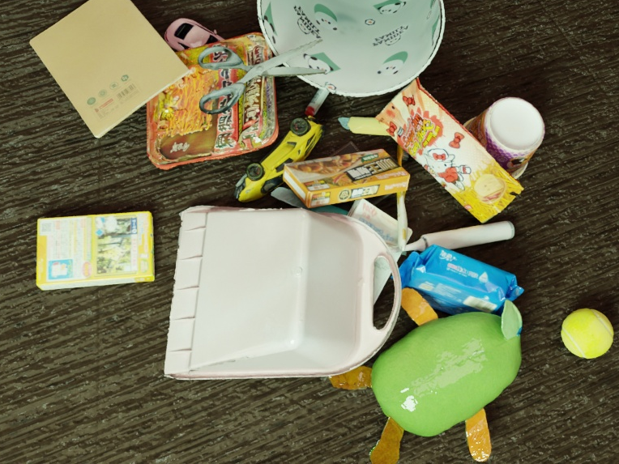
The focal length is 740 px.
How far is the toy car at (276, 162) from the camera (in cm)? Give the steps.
Edges: (315, 122), (239, 201)
Physical size ≈ 14.8 cm
Size in pixels = √((315 - 239)² + (201 - 122)²) = 110 px
Depth = focal length × physical size / size in pixels = 740 × 14.8 / 110 = 99.6 cm
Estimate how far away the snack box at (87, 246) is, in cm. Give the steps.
Edges: (36, 254), (153, 247)
Physical size ≈ 14.9 cm
Size in pixels = √((153 - 36)² + (254 - 247)²) = 117 px
Depth = focal length × physical size / size in pixels = 740 × 14.9 / 117 = 94.2 cm
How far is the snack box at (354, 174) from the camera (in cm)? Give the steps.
Edges: (289, 187), (404, 168)
Physical size ≈ 15.3 cm
Size in pixels = √((404 - 289)² + (187 - 168)²) = 117 px
Depth = focal length × physical size / size in pixels = 740 × 15.3 / 117 = 96.8 cm
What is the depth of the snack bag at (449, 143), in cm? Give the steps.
Edges: (393, 98), (504, 209)
Physical size ≈ 21.2 cm
Size in pixels = √((504 - 393)² + (209 - 98)²) = 157 px
Depth = focal length × physical size / size in pixels = 740 × 21.2 / 157 = 99.9 cm
